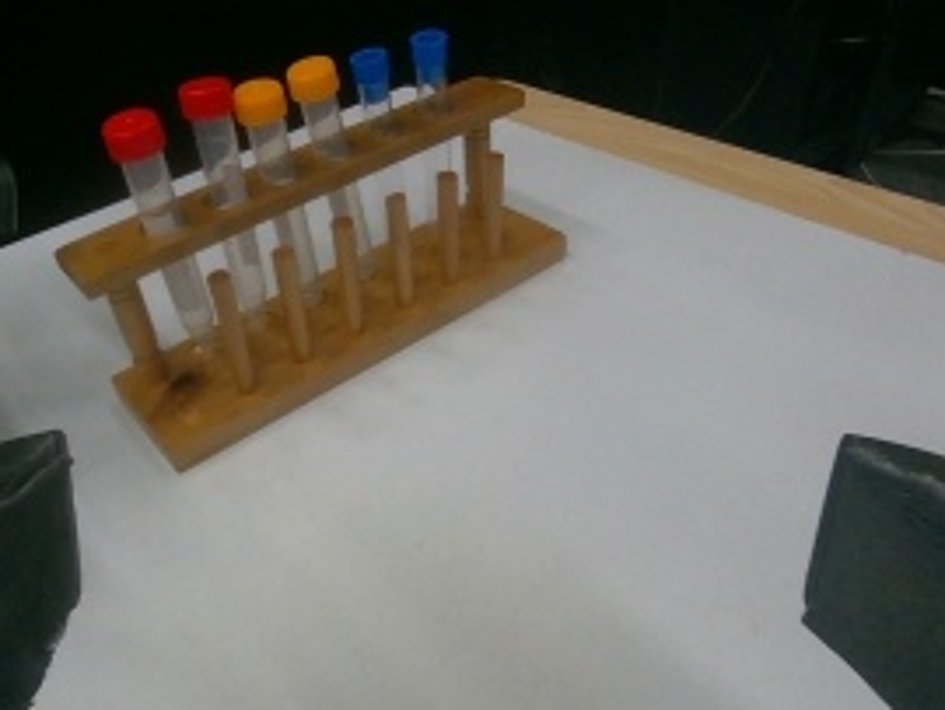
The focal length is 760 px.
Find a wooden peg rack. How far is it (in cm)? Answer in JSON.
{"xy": [201, 389], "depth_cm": 34.6}
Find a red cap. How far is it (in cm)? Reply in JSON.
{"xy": [134, 138], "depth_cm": 28.2}
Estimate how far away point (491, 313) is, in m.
0.389
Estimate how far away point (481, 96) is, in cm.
38.3
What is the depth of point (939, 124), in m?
1.748
